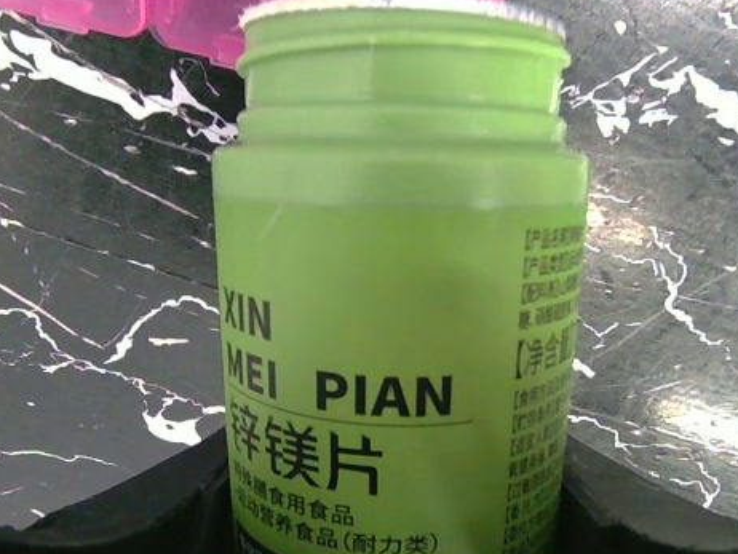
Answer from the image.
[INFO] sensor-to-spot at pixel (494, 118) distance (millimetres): 67
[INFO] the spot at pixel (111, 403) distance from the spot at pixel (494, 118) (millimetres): 161
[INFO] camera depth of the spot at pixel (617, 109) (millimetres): 130
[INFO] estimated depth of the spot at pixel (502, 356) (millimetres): 69
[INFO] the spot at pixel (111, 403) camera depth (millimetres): 188
